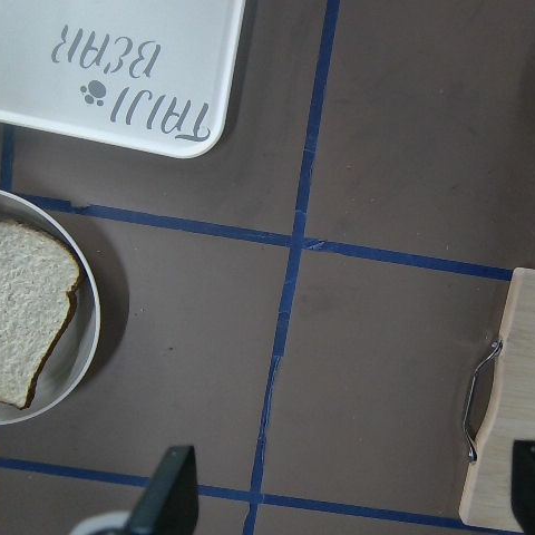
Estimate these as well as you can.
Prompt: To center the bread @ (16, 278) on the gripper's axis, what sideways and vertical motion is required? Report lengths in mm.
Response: left: 245, up: 22

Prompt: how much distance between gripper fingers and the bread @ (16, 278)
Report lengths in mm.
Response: 351

